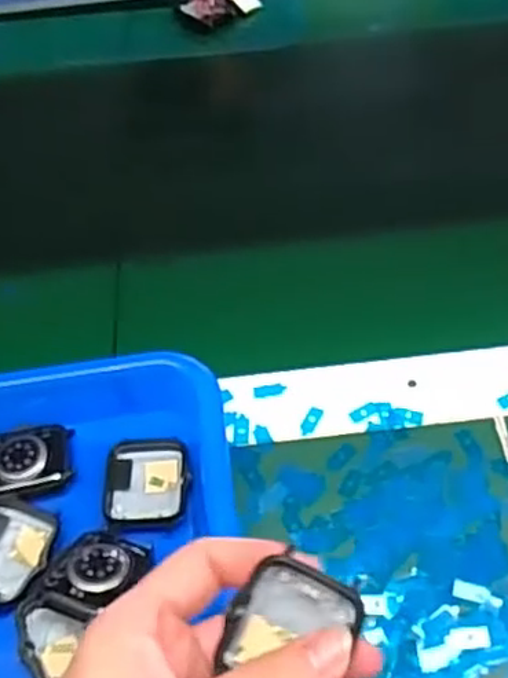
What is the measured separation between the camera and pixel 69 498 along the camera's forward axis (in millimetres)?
379

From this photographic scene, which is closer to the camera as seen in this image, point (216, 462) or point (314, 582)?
point (314, 582)

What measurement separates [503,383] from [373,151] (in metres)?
0.69

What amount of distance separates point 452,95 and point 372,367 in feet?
2.39

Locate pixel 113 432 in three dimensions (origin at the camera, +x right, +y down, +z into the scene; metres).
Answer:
(-0.068, 0.046, 0.401)

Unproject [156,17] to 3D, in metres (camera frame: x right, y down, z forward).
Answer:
(-0.074, -0.246, 0.650)

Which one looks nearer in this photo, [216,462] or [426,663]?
[426,663]

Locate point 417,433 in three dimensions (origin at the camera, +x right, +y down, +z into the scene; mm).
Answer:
(78, 46, 391)

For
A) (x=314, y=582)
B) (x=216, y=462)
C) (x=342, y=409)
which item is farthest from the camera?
(x=342, y=409)

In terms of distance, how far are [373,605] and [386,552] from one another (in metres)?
0.03

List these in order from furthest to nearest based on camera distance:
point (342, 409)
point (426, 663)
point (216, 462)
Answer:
point (342, 409) → point (216, 462) → point (426, 663)

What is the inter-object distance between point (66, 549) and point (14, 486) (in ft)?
0.14

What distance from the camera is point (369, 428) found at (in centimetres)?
39.7

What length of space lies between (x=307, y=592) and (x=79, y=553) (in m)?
0.13

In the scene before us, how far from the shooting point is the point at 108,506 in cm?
37.2

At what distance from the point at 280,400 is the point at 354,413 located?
0.124 feet

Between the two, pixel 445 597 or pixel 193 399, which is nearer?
pixel 445 597

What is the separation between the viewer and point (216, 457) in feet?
1.20

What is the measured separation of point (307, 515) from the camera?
371 mm

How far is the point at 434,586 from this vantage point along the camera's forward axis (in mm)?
346

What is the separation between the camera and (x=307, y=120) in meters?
1.03

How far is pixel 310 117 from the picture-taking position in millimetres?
1029

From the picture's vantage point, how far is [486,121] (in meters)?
1.06
